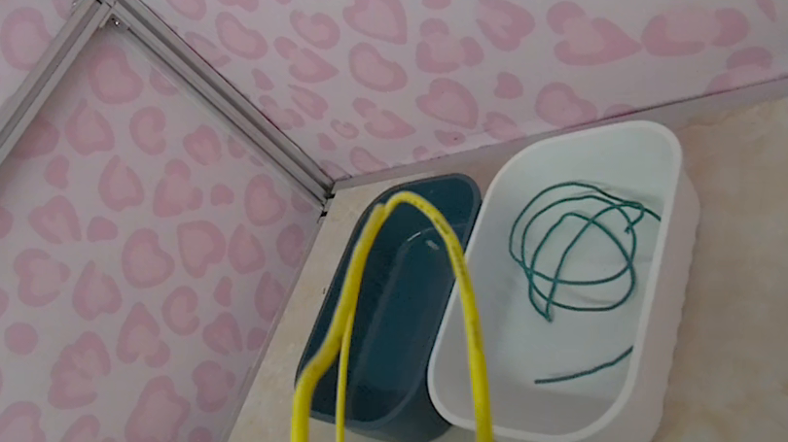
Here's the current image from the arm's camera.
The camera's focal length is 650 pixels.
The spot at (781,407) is 0.0 inches above the table.
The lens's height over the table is 17.1 inches.
